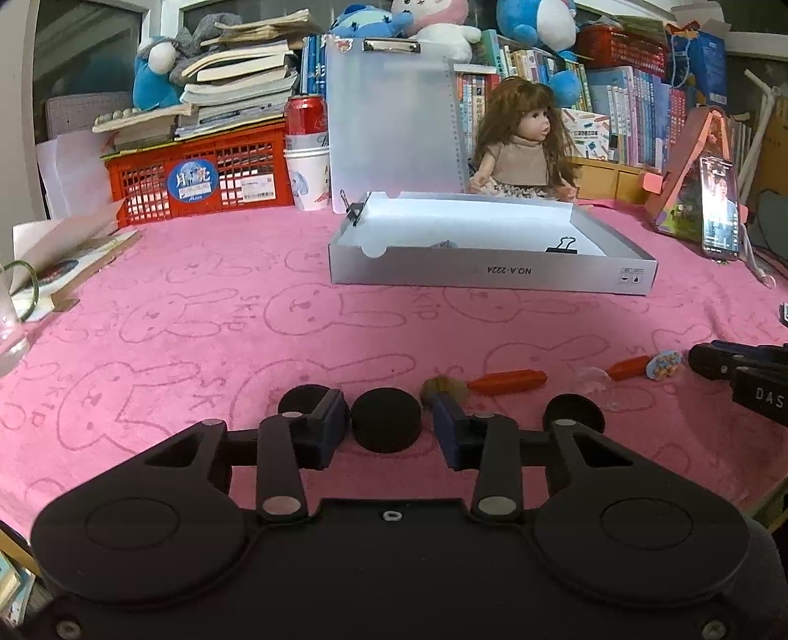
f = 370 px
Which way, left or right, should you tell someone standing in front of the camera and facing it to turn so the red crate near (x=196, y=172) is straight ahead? Right.
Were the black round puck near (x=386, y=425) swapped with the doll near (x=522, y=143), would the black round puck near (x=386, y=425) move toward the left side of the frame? No.
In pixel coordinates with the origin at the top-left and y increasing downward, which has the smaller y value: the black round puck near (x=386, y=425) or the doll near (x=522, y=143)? The doll.
